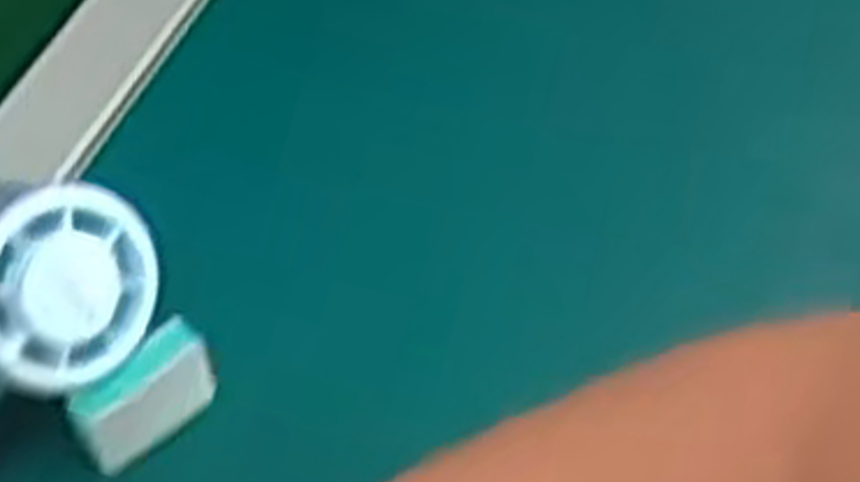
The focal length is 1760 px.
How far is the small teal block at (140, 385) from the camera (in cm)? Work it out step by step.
Edge pixels: (81, 448), (206, 347)
Physical span ~ 4.7 cm
Span in pixels = sqrt((206 - 81)**2 + (448 - 347)**2) = 161 px
Distance = focal length * physical span / span in pixels = 1760 * 4.7 / 161 = 51.4 cm
